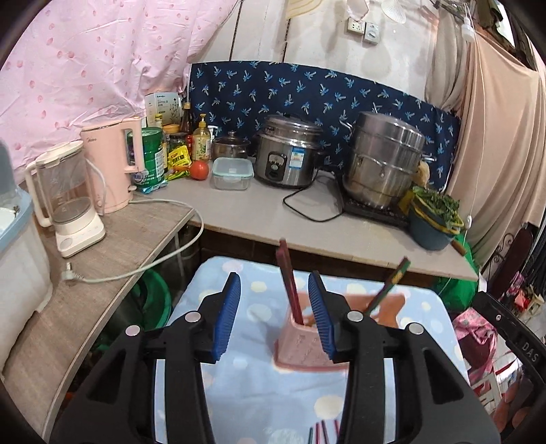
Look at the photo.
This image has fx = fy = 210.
Judge whether the surface at x=336, y=89 lies more than 200 centimeters away from the camera. True or false?

false

Judge whether the surface at x=403, y=116 lies more than 40 centimeters away from the camera. True or false?

true

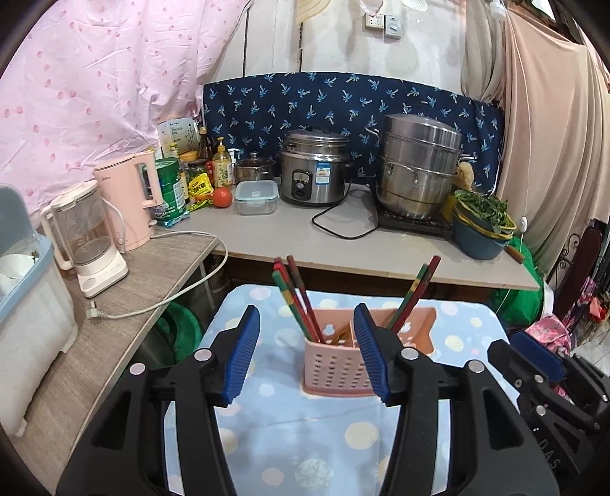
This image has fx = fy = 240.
Judge whether the surface at x=258, y=419 lies more than 60 centimeters away from the camera. True or false?

false

Judge whether the surface at x=163, y=306 lies more than 76 centimeters away from the camera. True or false?

false

